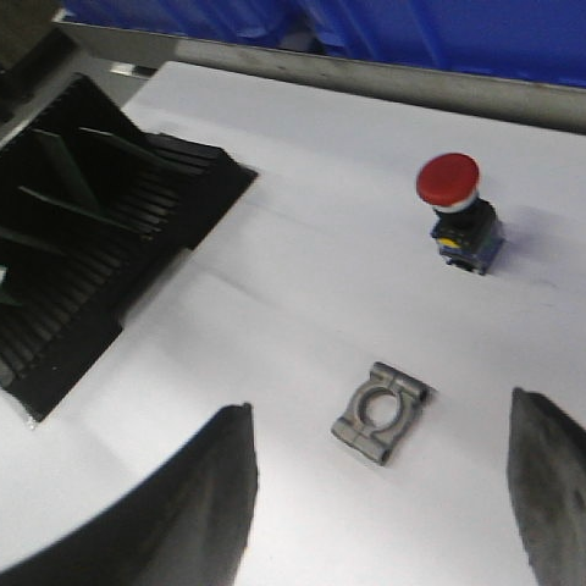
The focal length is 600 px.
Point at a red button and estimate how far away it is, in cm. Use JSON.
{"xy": [448, 177], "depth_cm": 34.7}
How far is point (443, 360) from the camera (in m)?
0.37
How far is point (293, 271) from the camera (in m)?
0.46
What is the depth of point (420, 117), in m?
0.51
